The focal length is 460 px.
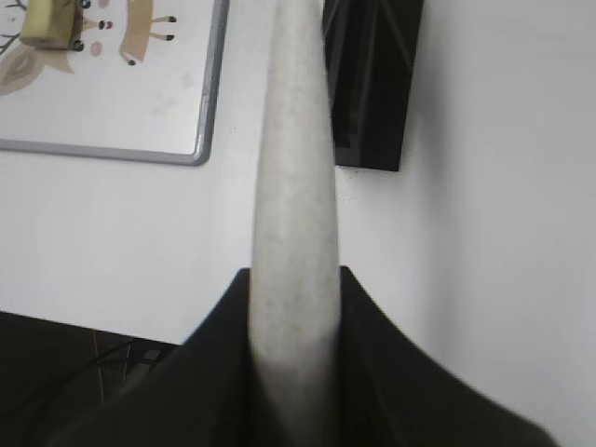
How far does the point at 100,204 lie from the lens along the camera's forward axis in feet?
1.28

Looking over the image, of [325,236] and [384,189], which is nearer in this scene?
[325,236]

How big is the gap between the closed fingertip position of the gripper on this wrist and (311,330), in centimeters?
3.3

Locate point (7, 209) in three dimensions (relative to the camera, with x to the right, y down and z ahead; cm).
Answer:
(-25.4, 0.2, 40.1)

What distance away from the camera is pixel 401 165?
356mm

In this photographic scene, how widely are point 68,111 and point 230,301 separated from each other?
36.5cm

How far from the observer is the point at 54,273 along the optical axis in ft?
1.28

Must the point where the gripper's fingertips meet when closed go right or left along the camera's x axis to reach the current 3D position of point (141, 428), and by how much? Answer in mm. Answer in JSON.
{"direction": "left", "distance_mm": 19}

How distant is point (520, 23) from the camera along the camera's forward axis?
0.35 metres

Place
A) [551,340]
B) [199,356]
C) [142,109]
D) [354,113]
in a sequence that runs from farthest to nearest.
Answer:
[142,109]
[551,340]
[354,113]
[199,356]

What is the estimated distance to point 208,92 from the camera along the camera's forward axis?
1.240 ft

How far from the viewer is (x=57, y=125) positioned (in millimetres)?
396

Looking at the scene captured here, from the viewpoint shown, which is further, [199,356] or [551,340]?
[551,340]

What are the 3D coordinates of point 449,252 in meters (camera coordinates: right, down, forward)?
(0.113, 0.035, 0.346)

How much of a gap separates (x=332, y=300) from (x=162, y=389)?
3.7 cm

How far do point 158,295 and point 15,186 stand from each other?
162mm

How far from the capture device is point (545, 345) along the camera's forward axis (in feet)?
1.09

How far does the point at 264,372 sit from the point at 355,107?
0.18 metres

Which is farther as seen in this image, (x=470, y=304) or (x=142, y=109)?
(x=142, y=109)

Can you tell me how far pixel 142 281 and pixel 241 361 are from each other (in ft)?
1.07

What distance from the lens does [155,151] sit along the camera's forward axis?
1.248ft

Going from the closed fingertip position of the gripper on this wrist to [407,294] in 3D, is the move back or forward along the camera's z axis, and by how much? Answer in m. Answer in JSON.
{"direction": "forward", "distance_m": 0.227}

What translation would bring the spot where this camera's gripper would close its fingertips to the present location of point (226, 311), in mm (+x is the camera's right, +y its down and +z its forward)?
(-14, -4, -29)

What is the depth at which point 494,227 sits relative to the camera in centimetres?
34.2

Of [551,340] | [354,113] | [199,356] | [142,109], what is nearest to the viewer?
[199,356]

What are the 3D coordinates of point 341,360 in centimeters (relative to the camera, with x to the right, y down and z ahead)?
(0.8, 3.0, 8.9)

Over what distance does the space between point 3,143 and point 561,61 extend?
459 mm
